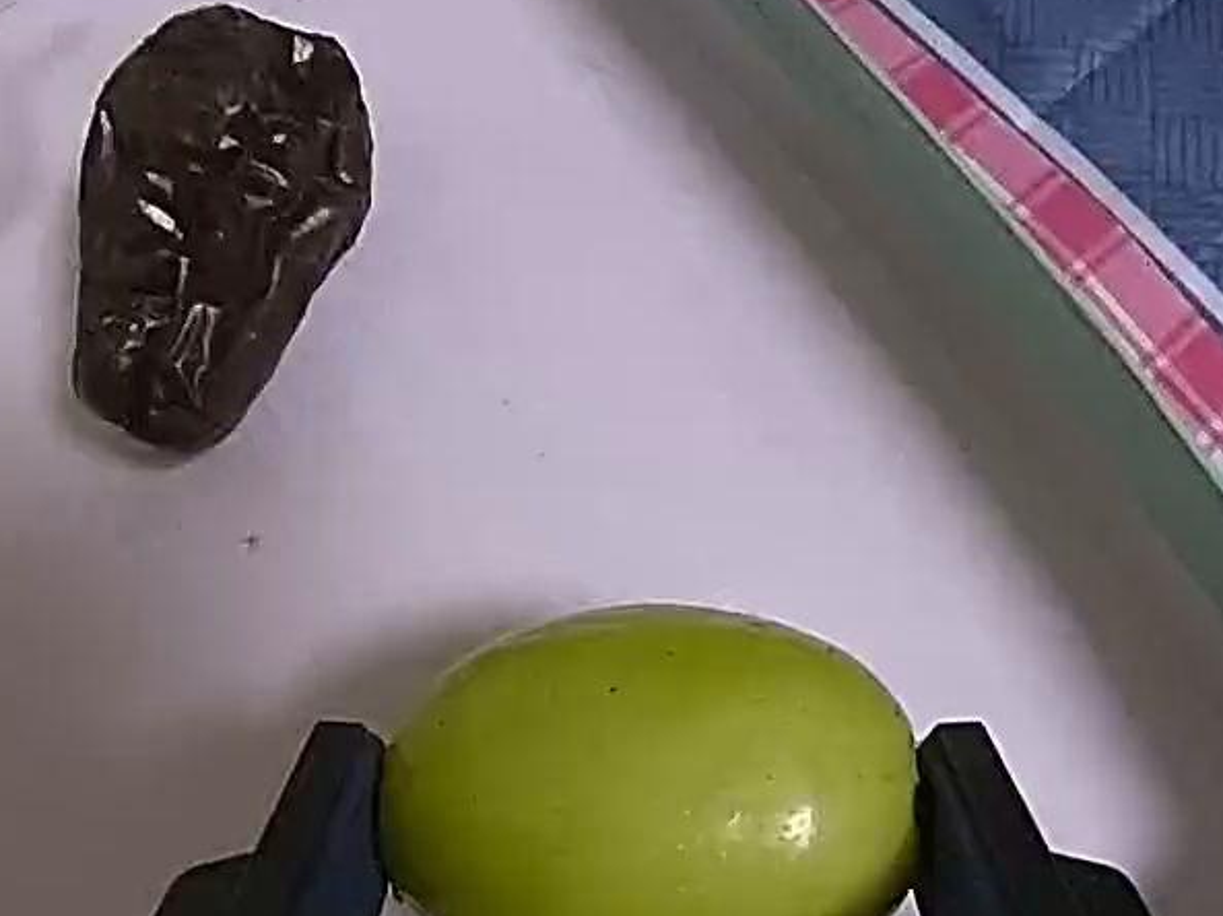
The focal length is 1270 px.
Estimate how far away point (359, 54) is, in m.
0.178
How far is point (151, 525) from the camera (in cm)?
16.0
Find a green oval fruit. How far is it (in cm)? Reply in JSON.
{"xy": [638, 803], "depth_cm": 10.1}
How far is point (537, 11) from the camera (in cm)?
17.6
